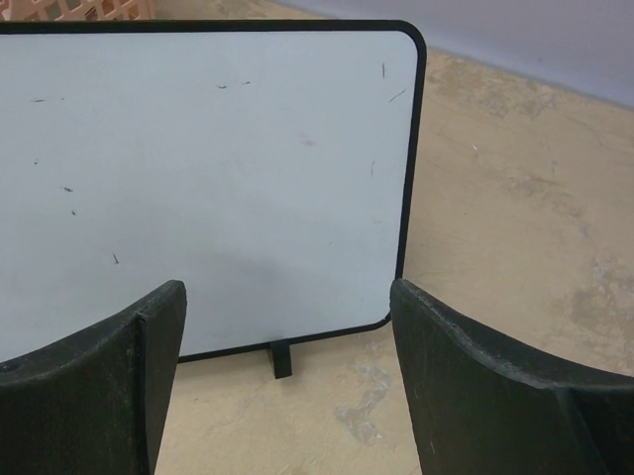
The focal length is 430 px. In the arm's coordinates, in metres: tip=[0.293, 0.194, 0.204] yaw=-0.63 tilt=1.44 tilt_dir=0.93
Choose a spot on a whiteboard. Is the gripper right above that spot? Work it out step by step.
Whiteboard: pixel (110, 162)
Spot straight below the gripper: (265, 401)
Gap right in the picture ≈ -0.092 m
Gap up in the picture ≈ 0.092 m
Picture right, in the arm's axes = (cos(yaw), sin(yaw)) = (cos(-0.63), sin(-0.63)) = (0.808, -0.589)
Picture up, in the arm's axes = (-sin(yaw), cos(yaw)) = (0.589, 0.808)
Move = gap right · picture right + gap up · picture up = -0.092 · (0.808, -0.589) + 0.092 · (0.589, 0.808) = (-0.020, 0.129) m
Goal = tip + move = (0.293, 0.194) + (-0.020, 0.129) = (0.273, 0.323) m
Length of the move = √((-0.020)² + 0.129²) = 0.131 m
Lined up (within 0.02 m)? 0.131 ≥ 0.02, so no
